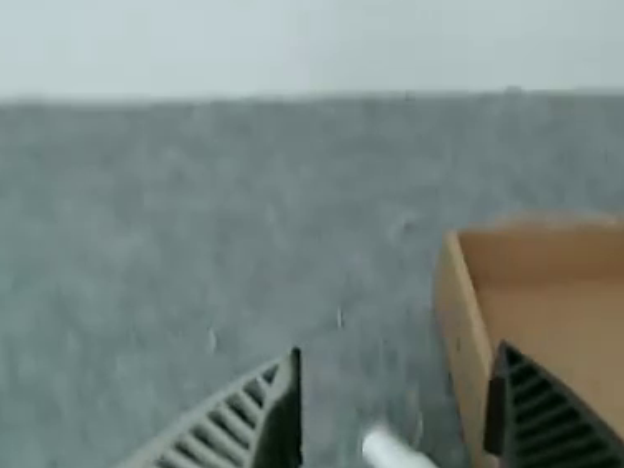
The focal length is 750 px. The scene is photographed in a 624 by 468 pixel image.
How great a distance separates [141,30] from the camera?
17.96 inches

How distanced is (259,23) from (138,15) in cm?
6.9

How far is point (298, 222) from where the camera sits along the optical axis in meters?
0.392

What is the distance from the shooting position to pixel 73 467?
317 millimetres

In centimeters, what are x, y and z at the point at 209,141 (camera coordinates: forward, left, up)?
(42.8, 5.7, 5.2)

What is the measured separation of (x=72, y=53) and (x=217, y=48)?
85mm

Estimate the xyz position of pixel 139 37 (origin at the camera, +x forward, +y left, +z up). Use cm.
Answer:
(45.9, 10.1, 11.6)

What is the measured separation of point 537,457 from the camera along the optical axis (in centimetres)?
9.4

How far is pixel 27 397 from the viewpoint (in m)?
0.337

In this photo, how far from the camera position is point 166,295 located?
1.201 ft

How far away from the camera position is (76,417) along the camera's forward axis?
32.9cm

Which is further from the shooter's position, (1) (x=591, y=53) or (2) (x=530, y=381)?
(1) (x=591, y=53)

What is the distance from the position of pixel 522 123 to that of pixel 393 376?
0.612ft

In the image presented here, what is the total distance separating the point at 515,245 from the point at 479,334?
64mm

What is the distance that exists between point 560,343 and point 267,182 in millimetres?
175

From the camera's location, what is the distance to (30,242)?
389 millimetres

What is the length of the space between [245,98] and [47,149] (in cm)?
11.5

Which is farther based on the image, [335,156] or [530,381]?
[335,156]

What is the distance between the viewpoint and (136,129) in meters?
0.435

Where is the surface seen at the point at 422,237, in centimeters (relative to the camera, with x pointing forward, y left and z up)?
(38.5, -5.8, -0.2)
